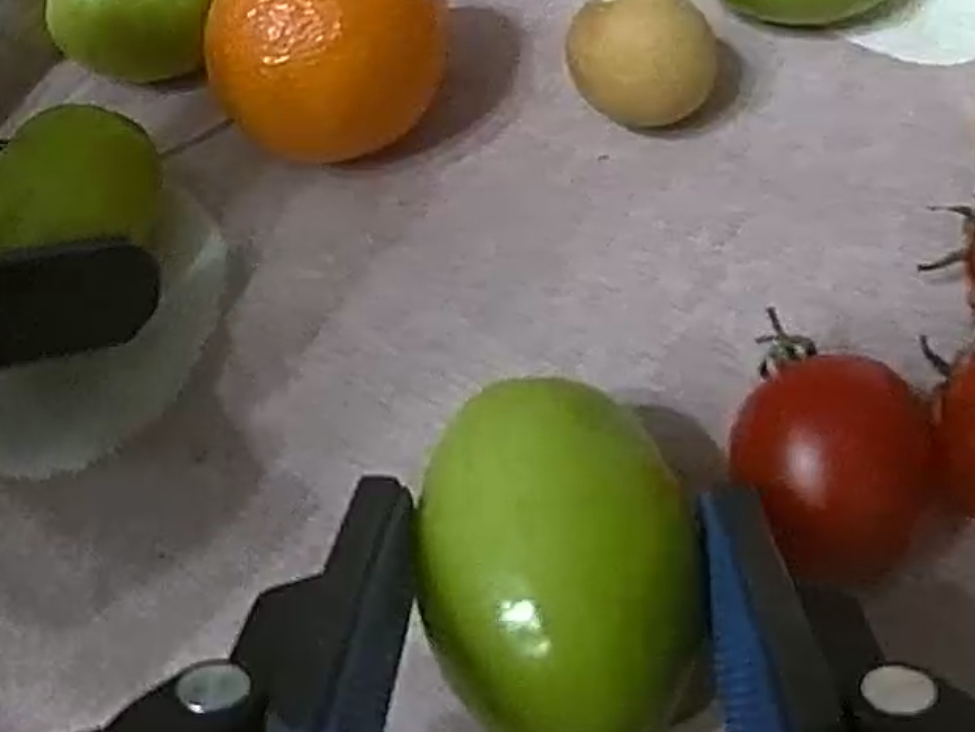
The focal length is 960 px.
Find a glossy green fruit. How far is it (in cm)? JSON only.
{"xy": [563, 610], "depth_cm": 9.6}
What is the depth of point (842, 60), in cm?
18.4
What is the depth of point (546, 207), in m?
0.174
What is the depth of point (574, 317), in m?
0.160
